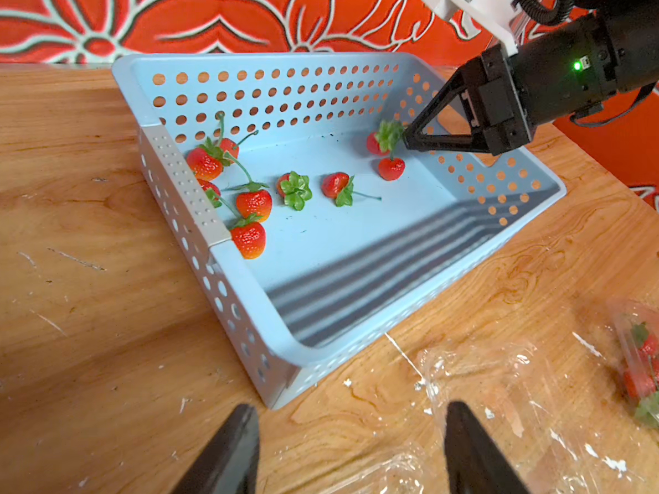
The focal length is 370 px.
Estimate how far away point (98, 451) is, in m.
0.168
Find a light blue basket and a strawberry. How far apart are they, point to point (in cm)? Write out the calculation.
Light blue basket: at (351, 267), depth ≈ 28.8 cm
Strawberry: at (391, 166), depth ≈ 37.4 cm
Gap in the image plane ≈ 9.2 cm
Depth gap = 37.4 - 28.8 = 8.6 cm
Total distance = √(gap in the image plane² + depth gap²) = √(9.2² + 8.6²) = 12.6 cm
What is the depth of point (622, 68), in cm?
23.1
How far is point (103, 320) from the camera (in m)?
0.204
